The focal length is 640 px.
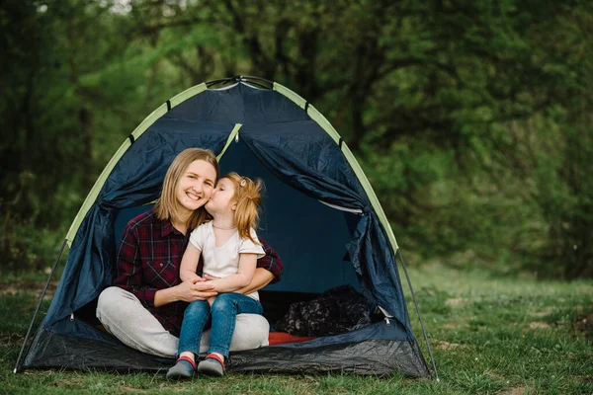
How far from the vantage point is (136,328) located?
360 centimetres

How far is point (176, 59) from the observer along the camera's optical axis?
42.0ft

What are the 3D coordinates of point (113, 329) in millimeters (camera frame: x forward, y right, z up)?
(3654, -1054, -758)

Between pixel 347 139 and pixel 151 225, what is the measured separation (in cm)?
779

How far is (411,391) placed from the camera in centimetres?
334

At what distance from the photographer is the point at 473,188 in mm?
11648

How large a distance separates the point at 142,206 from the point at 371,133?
731 centimetres

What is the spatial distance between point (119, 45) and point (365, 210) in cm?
887

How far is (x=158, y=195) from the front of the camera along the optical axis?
4.09 meters

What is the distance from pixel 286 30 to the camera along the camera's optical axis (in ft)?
35.3

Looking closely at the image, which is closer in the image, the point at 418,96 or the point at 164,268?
the point at 164,268

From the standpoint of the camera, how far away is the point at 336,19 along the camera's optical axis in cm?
980

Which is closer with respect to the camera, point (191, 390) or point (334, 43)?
point (191, 390)

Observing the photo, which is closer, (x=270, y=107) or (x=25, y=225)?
(x=270, y=107)

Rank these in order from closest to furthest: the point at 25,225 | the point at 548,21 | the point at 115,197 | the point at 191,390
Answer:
the point at 191,390 → the point at 115,197 → the point at 25,225 → the point at 548,21

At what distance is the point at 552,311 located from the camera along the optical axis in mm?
5590

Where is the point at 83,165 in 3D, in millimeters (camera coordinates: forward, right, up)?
(11789, -3949, 595)

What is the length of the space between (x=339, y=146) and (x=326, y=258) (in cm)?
150

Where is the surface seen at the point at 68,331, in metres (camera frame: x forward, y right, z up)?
(3.71, -1.33, -0.78)

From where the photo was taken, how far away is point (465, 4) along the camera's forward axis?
364 inches

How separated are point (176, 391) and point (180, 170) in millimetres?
1356

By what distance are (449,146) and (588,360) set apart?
24.0 feet

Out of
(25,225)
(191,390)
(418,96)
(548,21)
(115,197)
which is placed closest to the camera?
(191,390)
